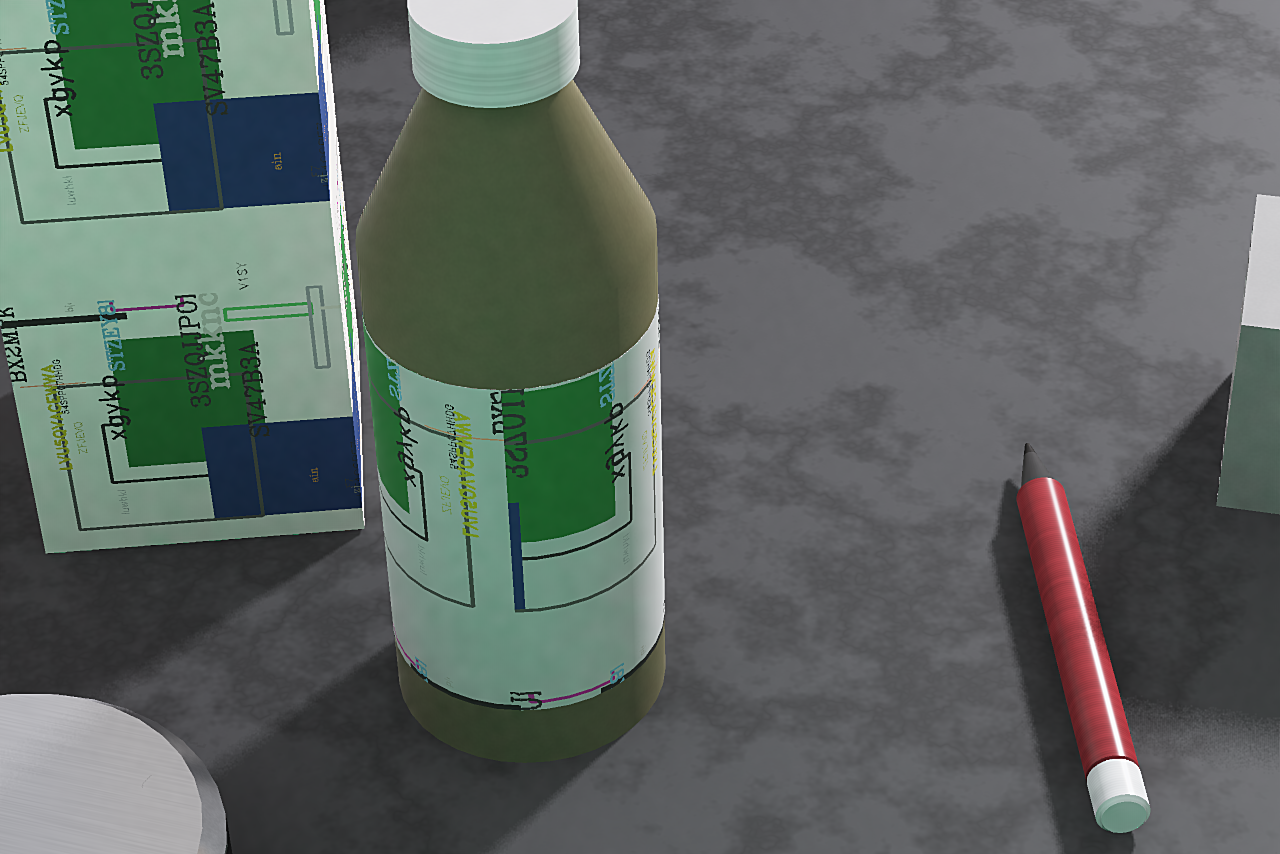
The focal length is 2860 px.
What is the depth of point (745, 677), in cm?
60.1
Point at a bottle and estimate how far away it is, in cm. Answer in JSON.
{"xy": [515, 393], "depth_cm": 52.3}
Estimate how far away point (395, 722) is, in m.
0.592
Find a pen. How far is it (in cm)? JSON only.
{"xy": [1081, 652], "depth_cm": 58.9}
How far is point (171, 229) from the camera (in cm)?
58.5
